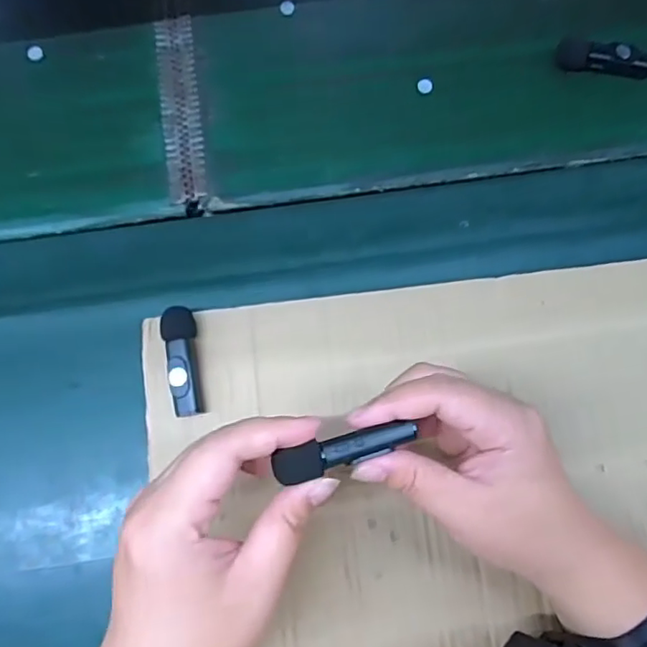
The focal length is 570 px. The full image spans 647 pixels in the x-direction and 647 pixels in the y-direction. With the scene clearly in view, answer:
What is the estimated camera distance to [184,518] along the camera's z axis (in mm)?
212

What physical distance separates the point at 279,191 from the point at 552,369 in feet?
0.69

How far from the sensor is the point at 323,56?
0.42 meters

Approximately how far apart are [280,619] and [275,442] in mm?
143

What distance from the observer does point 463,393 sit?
9.67 inches

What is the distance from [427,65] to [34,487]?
0.37 m

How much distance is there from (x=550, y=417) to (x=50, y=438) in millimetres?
301

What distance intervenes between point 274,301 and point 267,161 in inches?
4.09

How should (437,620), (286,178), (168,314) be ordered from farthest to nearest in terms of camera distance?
(286,178)
(168,314)
(437,620)

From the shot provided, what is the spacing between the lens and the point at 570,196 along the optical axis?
370mm

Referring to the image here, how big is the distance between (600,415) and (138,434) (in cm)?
27.6

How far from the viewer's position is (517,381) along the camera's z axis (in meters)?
0.33

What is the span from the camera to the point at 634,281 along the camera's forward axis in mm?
343

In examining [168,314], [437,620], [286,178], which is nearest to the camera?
[437,620]

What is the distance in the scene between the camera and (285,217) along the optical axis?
0.38 metres

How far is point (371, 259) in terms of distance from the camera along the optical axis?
0.36 m

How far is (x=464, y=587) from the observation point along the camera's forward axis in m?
0.31

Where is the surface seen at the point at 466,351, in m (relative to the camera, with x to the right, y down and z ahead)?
(0.087, 0.017, 0.341)

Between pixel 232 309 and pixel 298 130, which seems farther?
pixel 298 130

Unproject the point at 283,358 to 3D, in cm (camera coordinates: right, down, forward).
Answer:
(-2.4, 2.1, 35.1)

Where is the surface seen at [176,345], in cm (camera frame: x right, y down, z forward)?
(-8.5, 1.3, 34.3)

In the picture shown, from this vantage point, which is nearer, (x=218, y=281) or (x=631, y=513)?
(x=631, y=513)
